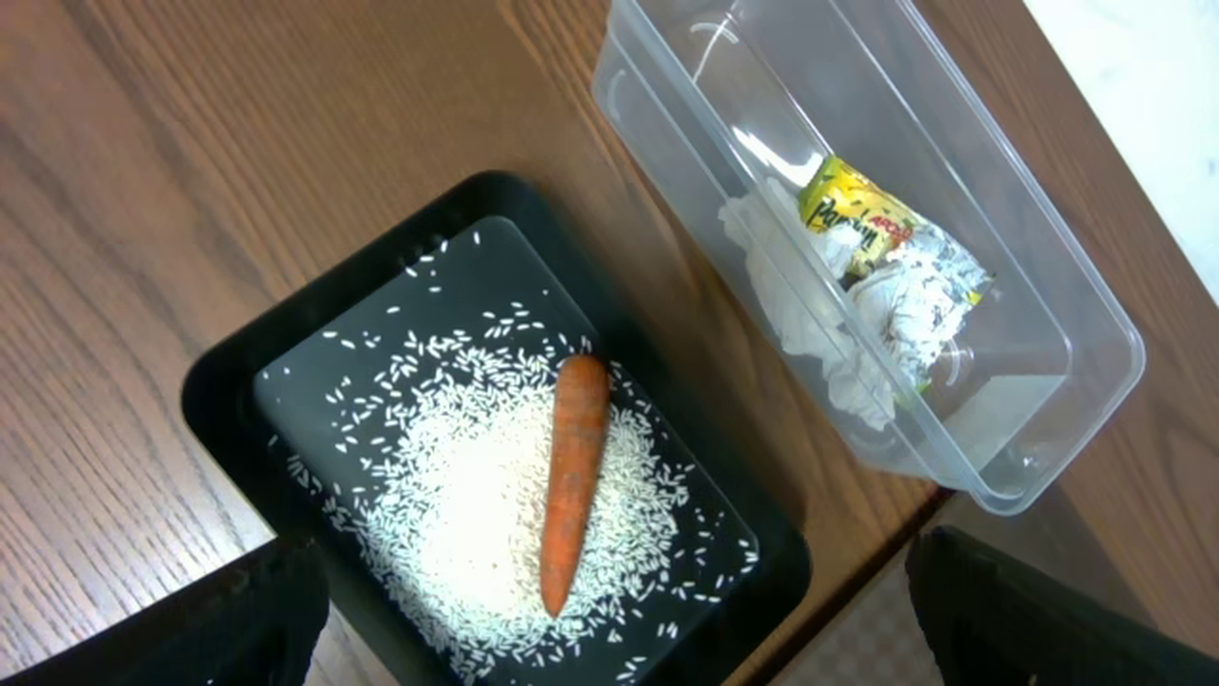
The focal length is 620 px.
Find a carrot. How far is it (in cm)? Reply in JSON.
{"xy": [568, 475], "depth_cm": 30.9}
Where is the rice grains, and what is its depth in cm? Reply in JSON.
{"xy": [458, 515], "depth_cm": 31.4}
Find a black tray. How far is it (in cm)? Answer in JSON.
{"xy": [229, 391], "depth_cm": 29.0}
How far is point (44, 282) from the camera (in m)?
0.286
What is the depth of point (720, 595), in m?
0.345
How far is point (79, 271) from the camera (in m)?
0.289
